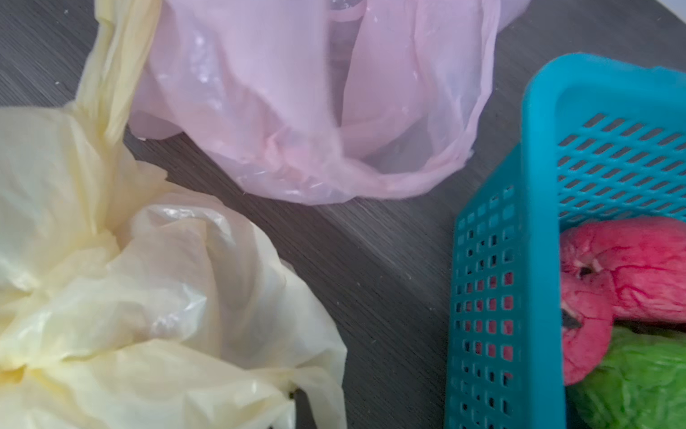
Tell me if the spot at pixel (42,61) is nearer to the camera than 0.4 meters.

Yes

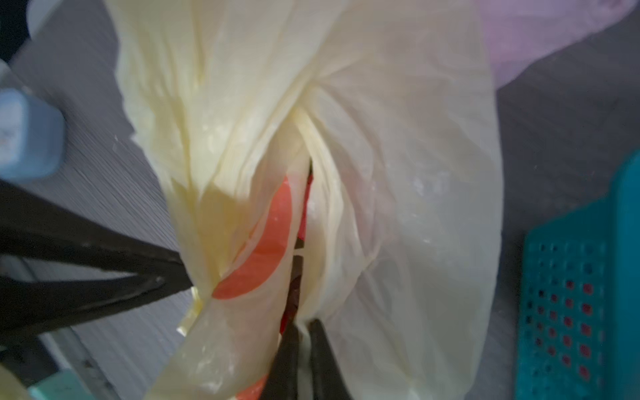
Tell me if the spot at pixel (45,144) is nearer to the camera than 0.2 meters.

No

